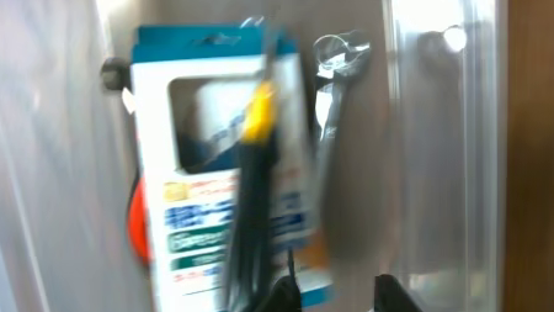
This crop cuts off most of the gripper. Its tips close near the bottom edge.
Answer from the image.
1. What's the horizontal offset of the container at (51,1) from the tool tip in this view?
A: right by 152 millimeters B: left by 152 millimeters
B: left by 152 millimeters
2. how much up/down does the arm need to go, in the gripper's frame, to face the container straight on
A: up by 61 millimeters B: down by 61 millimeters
A: up by 61 millimeters
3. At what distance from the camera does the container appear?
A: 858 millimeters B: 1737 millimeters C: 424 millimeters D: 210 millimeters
D: 210 millimeters
